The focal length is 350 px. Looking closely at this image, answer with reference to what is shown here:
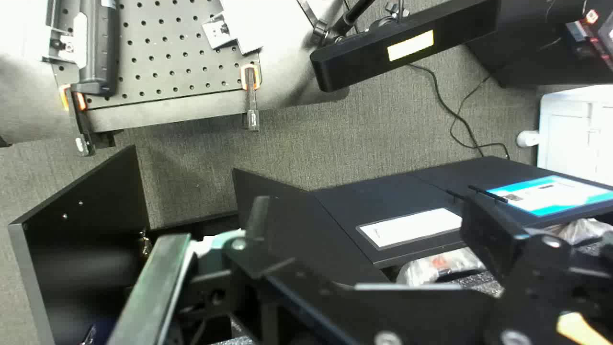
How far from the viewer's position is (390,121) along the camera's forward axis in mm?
1458

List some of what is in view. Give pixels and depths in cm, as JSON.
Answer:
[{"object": "door", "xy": [306, 235], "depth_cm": 89.6}]

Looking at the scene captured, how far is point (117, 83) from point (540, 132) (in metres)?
1.73

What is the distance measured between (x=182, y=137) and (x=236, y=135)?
195 millimetres

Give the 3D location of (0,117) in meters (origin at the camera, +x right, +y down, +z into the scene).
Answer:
(-0.459, -0.085, 0.525)

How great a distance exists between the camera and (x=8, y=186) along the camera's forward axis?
1203 millimetres

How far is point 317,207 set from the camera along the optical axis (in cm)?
118.4

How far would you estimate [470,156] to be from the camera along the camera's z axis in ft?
5.22

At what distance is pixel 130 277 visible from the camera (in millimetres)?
981

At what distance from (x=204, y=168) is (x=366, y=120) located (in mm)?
668

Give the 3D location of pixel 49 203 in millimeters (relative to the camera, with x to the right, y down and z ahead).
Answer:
(-438, 50, 595)

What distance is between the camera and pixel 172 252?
0.10 metres

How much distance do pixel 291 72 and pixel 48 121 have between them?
38.8 centimetres

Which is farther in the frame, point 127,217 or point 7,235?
point 7,235

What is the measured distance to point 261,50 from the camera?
1.905ft

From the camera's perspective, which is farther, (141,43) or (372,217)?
(372,217)

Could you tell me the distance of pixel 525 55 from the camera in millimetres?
1272

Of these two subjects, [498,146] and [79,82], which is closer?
[79,82]
